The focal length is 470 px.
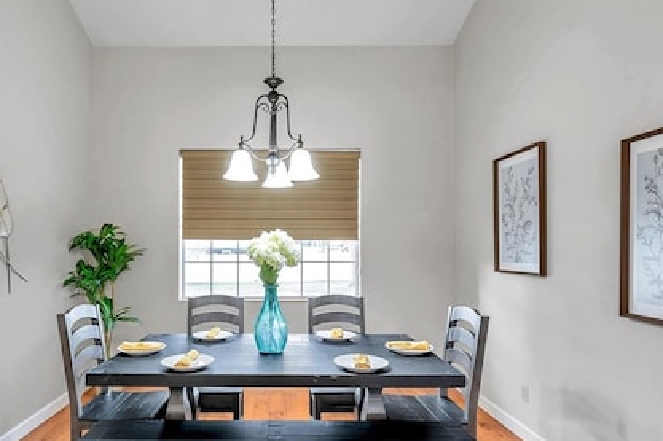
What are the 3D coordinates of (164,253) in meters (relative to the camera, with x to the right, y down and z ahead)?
(-1.56, 0.31, 4.17)

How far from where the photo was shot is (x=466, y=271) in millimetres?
4230

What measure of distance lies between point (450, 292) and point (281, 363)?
2.62 m

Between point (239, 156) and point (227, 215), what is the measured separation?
75.2 inches

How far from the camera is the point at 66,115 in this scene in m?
3.66

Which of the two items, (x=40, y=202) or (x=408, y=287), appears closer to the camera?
(x=40, y=202)

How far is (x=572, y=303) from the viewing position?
2.84m

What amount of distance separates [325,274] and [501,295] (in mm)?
1546

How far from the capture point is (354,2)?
4.06m

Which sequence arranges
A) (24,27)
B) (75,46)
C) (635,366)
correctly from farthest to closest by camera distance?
(75,46), (24,27), (635,366)

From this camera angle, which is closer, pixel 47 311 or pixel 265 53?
pixel 47 311

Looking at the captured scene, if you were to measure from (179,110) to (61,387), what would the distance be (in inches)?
103

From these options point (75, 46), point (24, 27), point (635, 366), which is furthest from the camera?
point (75, 46)

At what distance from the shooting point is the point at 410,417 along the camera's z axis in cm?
240

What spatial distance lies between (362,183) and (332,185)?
0.92ft

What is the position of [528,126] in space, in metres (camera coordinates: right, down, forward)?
(1.27, -0.61, 3.33)

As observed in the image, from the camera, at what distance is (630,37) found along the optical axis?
2.49 m

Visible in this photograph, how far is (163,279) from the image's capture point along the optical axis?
415 centimetres

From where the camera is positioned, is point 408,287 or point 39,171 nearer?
point 39,171

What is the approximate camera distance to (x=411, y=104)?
451cm

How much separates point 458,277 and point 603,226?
186cm

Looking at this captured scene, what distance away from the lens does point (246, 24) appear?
413 cm

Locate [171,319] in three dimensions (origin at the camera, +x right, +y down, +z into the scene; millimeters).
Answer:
(-1495, 917, 4129)
